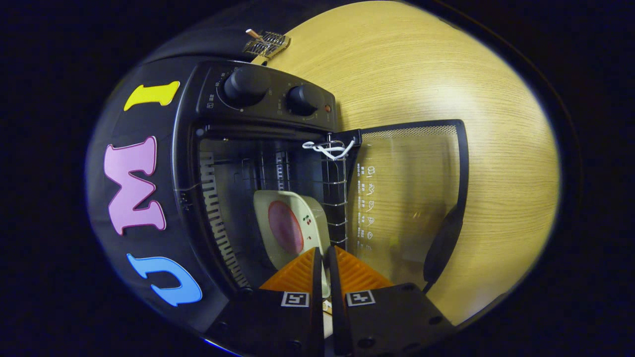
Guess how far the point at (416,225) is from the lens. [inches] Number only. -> 6.2
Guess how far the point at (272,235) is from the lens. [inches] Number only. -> 8.5
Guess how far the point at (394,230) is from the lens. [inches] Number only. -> 6.9
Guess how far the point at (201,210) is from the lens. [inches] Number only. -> 3.3
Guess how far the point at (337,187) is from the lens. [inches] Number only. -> 6.8
